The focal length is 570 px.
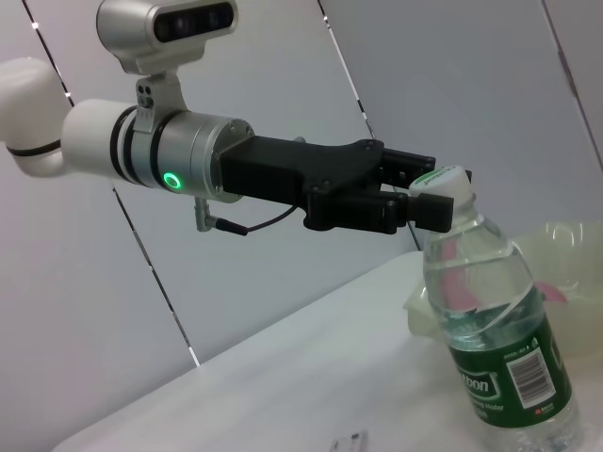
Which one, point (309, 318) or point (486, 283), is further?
point (309, 318)

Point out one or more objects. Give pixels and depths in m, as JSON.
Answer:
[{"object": "bottle", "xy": [495, 330], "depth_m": 0.326}]

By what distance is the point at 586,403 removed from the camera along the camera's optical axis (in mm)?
380

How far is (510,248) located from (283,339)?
1.612 ft

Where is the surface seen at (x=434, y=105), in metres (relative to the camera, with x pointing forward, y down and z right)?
(0.756, -0.160, 0.168)

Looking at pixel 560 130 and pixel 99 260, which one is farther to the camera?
pixel 99 260

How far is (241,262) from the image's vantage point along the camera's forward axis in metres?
0.86

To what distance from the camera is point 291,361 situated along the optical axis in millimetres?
686

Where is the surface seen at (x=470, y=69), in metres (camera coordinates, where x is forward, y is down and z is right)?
(0.670, -0.184, 0.190)

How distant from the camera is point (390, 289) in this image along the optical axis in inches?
31.43

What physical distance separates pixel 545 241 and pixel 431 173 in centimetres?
29.4

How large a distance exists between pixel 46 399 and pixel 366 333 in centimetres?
43.9

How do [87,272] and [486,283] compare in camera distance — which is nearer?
[486,283]

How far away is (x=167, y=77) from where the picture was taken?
35.0 centimetres

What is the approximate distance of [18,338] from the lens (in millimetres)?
752

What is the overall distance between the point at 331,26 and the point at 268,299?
434 mm

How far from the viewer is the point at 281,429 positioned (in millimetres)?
524

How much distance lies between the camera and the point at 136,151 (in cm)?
35.8
